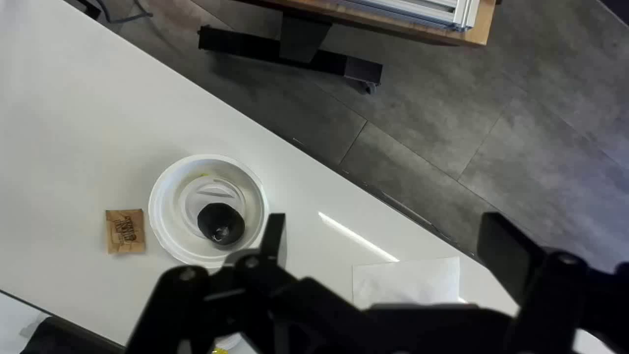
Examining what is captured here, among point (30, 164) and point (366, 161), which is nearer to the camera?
point (30, 164)

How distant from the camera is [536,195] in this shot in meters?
1.54

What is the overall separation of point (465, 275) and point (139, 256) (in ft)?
1.68

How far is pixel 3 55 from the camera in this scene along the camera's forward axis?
1.533 ft

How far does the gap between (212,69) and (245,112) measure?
0.19 m

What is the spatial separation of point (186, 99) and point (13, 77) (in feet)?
0.72

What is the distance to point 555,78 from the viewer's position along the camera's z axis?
1.47 meters

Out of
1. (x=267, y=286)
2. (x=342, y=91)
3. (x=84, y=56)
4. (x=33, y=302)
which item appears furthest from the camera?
(x=342, y=91)

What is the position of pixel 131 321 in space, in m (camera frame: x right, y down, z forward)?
(-0.276, 0.212, 0.537)

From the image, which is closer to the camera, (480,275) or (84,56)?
(84,56)

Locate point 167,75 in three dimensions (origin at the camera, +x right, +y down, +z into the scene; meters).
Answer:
(-0.206, -0.143, 0.496)

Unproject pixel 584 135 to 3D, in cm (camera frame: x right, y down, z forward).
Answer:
(112.6, -18.3, 152.0)

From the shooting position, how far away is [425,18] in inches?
20.51

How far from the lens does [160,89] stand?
19.53 inches

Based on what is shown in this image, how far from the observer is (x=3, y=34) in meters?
0.46

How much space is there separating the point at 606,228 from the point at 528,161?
50.7 cm

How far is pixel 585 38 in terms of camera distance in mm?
1454

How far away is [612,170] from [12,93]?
6.560 ft

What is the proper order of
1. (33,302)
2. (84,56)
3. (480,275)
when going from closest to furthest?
(84,56)
(33,302)
(480,275)

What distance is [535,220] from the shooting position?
5.108 feet

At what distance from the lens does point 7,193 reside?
494 mm

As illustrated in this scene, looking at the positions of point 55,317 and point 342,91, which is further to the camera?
point 342,91

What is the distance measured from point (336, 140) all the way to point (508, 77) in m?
0.74
